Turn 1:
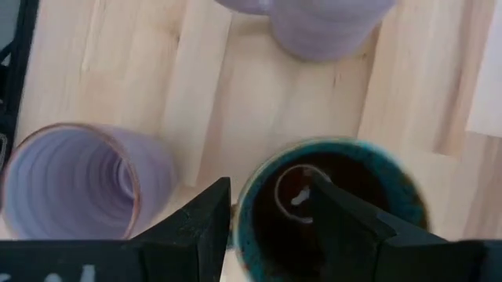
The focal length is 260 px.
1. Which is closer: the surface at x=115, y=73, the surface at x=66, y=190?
surface at x=66, y=190
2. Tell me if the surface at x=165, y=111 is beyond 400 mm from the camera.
Nope.
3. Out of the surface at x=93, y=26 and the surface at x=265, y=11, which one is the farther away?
surface at x=93, y=26
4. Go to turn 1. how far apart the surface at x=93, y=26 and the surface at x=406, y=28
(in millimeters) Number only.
302
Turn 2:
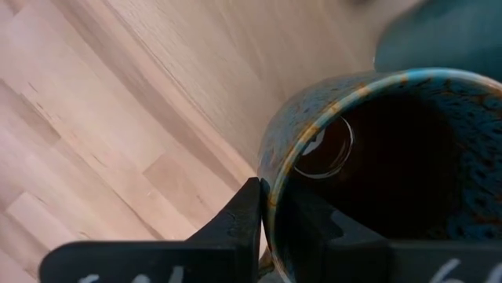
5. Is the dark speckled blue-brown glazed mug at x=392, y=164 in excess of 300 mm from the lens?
Nope.
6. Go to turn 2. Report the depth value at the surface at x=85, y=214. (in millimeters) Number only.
353
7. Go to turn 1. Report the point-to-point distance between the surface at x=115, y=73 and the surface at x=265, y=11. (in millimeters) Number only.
156
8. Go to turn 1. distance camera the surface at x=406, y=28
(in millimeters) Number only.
231
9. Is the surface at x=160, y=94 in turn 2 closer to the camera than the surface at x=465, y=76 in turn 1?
Nope.
